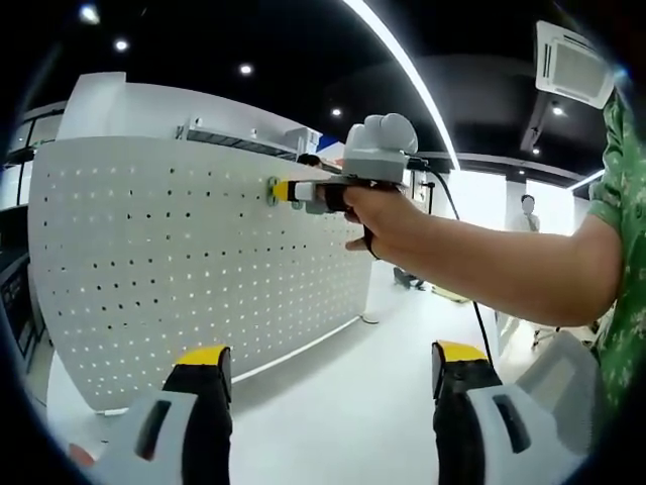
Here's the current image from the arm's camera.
Give a pixel on the white perforated mounting plate, and its distance along the optical axis in centimeters. -> (162, 263), 19.7 cm
For the surface at (483, 176) and the surface at (197, 336), which is farther from the camera? -> The surface at (483, 176).
